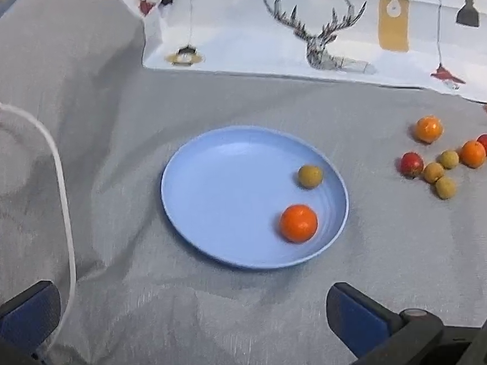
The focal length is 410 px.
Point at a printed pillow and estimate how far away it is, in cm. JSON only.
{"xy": [373, 17], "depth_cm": 65.7}
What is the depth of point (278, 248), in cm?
39.1
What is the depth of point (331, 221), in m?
0.40
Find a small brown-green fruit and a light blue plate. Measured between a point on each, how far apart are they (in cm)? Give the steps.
Small brown-green fruit: pixel (310, 176), depth ≈ 43.4 cm
Light blue plate: pixel (208, 199), depth ≈ 43.1 cm
Difference across the image ≈ 11.4 cm
Depth difference = 43.4 - 43.1 = 0.3 cm
Total distance = sqrt(difference across the image^2 + depth difference^2) = sqrt(11.4^2 + 0.3^2) = 11.4 cm
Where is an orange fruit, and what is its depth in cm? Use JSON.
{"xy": [299, 223], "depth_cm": 38.6}
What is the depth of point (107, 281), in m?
0.35
